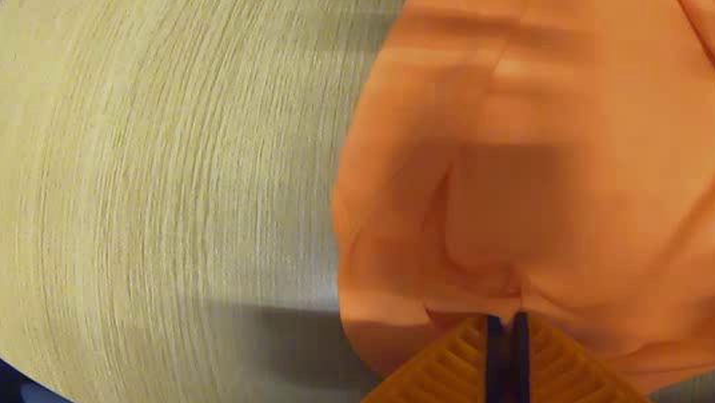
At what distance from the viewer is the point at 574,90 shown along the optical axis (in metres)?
0.18

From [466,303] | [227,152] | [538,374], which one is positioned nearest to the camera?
[538,374]

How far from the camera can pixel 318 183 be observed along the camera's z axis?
0.621 feet

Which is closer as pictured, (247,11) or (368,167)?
(368,167)

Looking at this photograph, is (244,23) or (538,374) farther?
(244,23)

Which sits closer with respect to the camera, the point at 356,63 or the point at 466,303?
the point at 466,303

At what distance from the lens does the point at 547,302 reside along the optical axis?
162 millimetres

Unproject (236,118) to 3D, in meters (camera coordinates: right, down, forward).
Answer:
(-0.061, -0.043, 0.201)

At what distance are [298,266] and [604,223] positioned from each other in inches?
5.33

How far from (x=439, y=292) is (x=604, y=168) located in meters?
0.10

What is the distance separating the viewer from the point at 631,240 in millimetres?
159

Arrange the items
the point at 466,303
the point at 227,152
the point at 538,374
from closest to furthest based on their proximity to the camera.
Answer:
the point at 538,374
the point at 466,303
the point at 227,152

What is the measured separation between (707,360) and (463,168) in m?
0.16

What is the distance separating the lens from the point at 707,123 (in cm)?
16.3

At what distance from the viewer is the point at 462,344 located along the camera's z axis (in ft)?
0.40

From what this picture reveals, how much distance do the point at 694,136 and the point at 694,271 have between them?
0.265 ft

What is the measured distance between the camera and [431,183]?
0.18 metres

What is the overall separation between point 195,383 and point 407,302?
0.390 ft

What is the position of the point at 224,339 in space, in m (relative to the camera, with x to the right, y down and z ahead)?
(-0.066, 0.071, 0.183)

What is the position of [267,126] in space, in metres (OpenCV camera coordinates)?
(-0.044, -0.038, 0.198)

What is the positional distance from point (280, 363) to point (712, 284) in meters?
0.20

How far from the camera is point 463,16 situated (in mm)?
190

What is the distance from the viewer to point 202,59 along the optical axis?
211 millimetres
